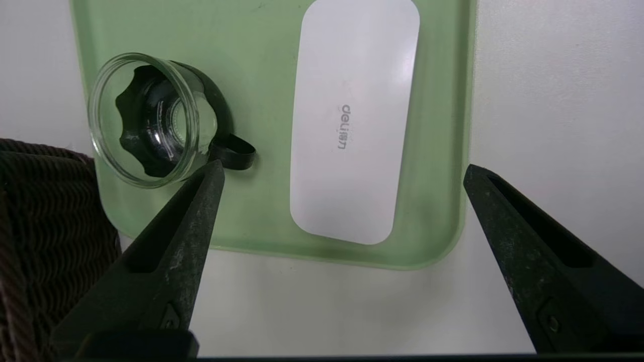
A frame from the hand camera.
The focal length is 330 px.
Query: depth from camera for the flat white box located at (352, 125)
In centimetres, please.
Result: 17
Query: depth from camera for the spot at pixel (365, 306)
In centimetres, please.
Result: 22
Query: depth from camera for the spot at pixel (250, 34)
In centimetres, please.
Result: 21
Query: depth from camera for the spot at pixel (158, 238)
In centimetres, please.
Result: 8
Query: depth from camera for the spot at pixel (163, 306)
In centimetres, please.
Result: 7
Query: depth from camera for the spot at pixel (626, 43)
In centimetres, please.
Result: 16
